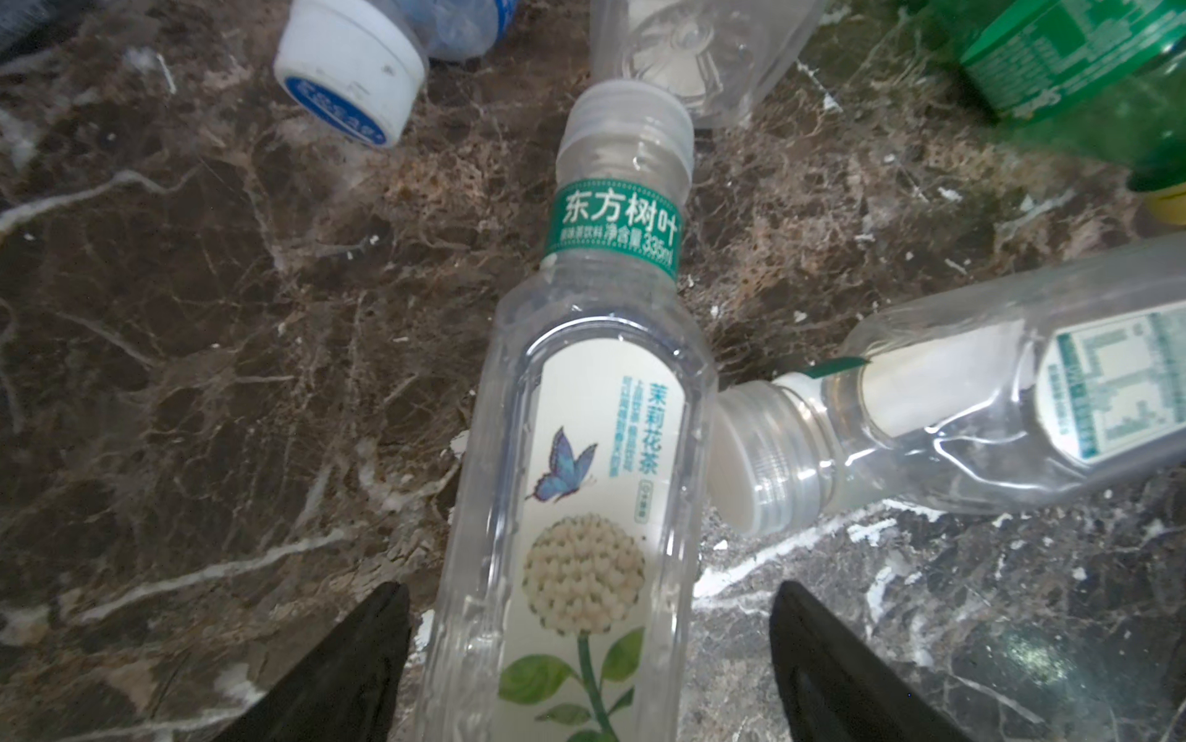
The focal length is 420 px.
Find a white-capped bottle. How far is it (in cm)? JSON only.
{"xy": [574, 537], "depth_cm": 8.3}
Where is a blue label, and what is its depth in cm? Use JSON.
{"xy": [319, 99], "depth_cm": 10.6}
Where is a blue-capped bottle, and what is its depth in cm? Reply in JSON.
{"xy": [356, 47], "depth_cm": 9.9}
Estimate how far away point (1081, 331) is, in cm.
10.3
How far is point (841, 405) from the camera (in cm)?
11.5
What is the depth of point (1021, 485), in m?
0.107
